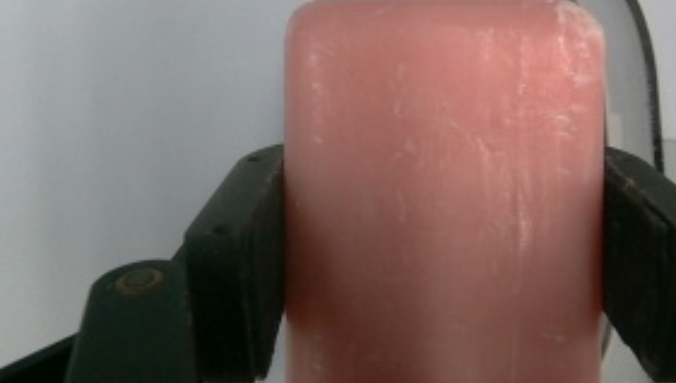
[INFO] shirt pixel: no shirt in this image
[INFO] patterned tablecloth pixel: no patterned tablecloth in view
[INFO] camera depth of point (479, 379) (cm): 8.2
[INFO] estimated 3D distance, point (159, 22) to point (503, 215) (cm): 14.0
[INFO] the pink block @ (443, 217) depth from viewpoint (cm): 8.0
